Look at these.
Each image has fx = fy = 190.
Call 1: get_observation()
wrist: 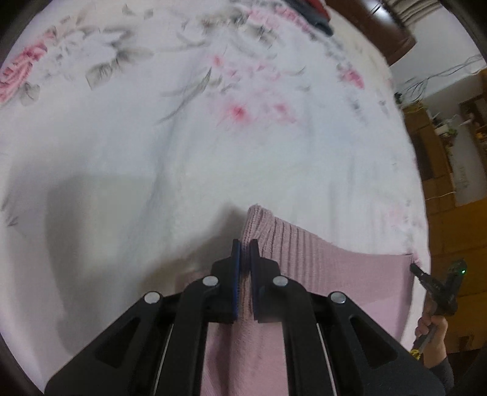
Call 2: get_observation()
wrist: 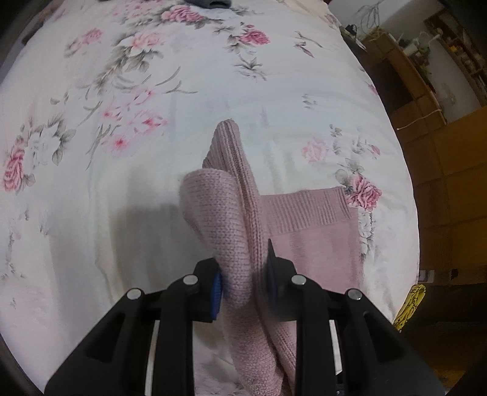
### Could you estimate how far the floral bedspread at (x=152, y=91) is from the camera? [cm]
29.8 centimeters

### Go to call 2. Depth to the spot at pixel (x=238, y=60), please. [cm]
38.1 centimeters

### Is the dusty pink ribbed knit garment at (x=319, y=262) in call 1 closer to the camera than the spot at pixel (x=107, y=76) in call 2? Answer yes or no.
yes

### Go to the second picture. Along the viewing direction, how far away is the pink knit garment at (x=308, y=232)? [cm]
34.8 centimeters

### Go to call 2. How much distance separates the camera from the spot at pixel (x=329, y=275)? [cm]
34.3 centimeters

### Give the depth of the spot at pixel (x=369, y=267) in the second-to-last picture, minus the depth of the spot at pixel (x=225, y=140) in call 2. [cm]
10.4 centimeters

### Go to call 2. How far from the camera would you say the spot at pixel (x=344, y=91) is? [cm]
49.7 centimeters

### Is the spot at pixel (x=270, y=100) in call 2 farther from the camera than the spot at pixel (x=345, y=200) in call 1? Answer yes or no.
yes

